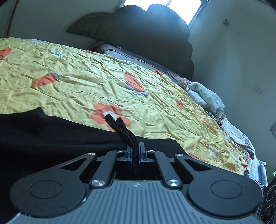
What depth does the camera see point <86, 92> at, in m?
0.330 meters.
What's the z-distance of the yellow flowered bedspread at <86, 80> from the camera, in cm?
37.2 centimeters.
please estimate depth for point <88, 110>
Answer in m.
0.280 meters.
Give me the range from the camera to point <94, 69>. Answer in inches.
18.1 inches.
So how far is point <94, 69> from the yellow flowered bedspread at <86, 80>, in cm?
11.2 centimeters.
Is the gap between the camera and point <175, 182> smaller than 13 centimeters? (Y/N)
Y.
